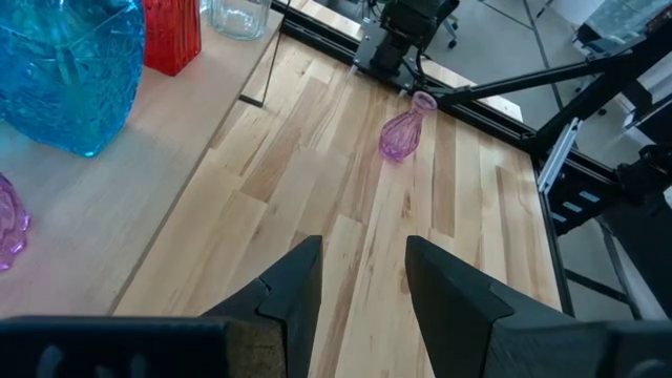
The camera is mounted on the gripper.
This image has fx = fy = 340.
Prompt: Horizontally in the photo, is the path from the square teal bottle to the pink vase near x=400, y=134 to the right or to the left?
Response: right

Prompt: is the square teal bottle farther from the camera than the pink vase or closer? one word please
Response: closer

